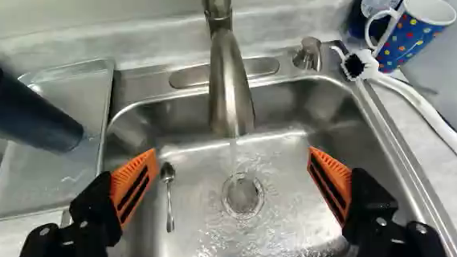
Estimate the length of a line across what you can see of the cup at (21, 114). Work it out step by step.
True size ≈ 8.4 cm
Opposite edges: (13, 140), (30, 88)
Size in the image = √((30 - 13)² + (140 - 88)²) = 55 px
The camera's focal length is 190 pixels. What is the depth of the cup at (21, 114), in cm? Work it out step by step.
Distance from the camera = focal length · true size / size in the image = 190 · 8.4 / 55 = 29.0 cm
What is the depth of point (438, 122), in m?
0.364
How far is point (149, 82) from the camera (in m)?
0.456
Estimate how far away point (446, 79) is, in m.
0.405
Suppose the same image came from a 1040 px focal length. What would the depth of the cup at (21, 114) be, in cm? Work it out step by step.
Distance from the camera = focal length · true size / size in the image = 1040 · 8.4 / 55 = 158.8 cm
